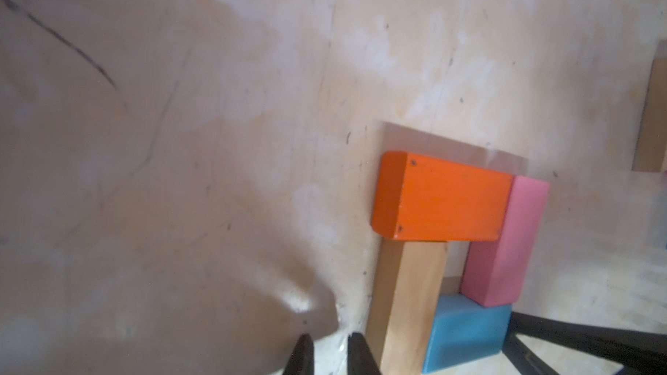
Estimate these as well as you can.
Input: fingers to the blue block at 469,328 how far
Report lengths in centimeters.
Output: 7.1 cm
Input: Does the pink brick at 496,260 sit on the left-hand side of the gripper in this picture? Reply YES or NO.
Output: NO
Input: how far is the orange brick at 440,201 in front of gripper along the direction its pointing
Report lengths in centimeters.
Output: 2.1 cm
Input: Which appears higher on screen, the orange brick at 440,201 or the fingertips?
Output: the orange brick at 440,201
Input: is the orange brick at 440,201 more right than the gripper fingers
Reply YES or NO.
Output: YES
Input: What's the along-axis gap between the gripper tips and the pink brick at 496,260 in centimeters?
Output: 3.1 cm
